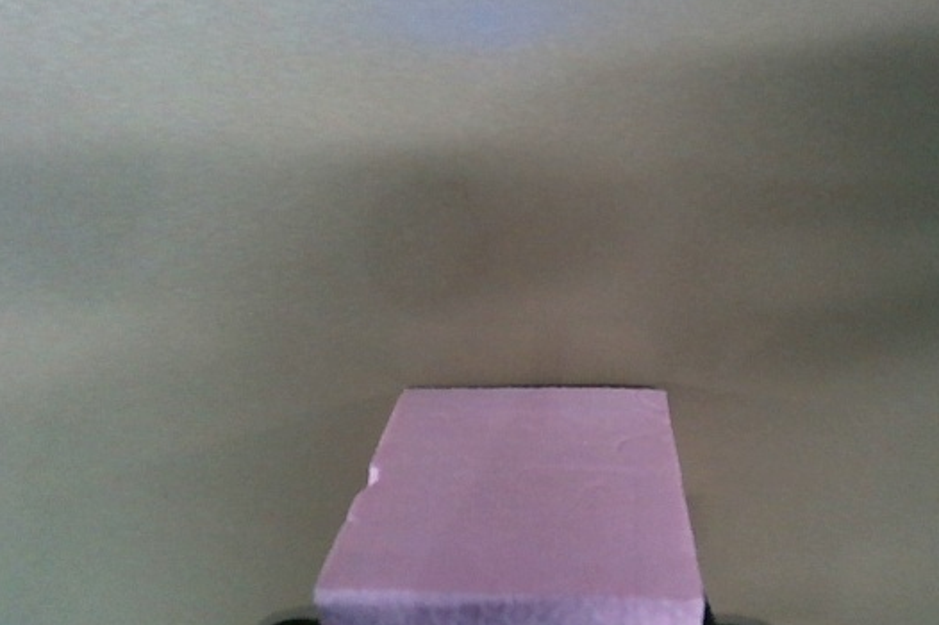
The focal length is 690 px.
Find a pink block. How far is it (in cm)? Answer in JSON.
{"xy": [509, 584], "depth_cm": 10.6}
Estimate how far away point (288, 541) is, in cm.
17.5
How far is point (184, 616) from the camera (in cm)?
18.5
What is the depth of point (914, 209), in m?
0.14
